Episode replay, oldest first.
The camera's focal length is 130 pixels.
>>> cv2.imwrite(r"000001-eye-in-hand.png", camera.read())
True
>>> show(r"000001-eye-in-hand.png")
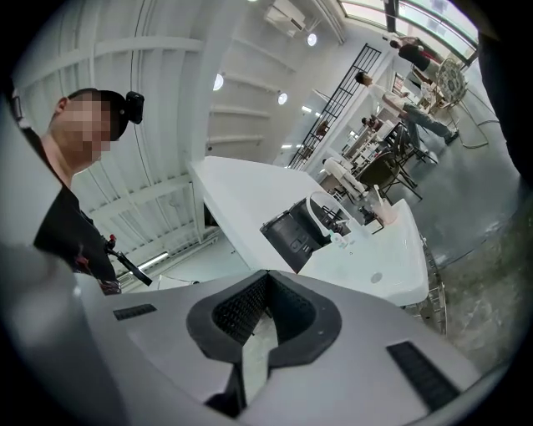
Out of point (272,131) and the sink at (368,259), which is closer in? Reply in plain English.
That would be the sink at (368,259).

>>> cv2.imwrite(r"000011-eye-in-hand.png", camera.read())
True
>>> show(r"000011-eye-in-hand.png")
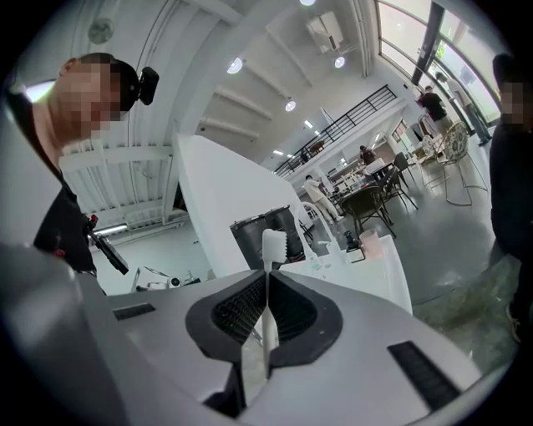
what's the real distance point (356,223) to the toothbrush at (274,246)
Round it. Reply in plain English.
Estimated: 2.0 meters.

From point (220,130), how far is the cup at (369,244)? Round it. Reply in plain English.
They're about 5.9 meters apart.

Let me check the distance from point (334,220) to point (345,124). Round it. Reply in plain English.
About 3.9 meters, straight-line.

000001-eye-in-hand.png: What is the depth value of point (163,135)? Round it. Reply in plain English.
I'd estimate 1.2 meters.

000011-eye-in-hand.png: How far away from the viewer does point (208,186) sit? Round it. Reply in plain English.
Approximately 1.3 meters.

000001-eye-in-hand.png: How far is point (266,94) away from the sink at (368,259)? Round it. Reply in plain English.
approx 6.2 meters

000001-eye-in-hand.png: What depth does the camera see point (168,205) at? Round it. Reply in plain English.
Maybe 2.2 meters.

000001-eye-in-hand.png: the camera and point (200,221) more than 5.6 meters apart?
no

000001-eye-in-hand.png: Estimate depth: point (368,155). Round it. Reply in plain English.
Looks like 3.7 meters.

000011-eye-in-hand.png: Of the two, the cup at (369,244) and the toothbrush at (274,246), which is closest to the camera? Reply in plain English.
The closer one is the toothbrush.

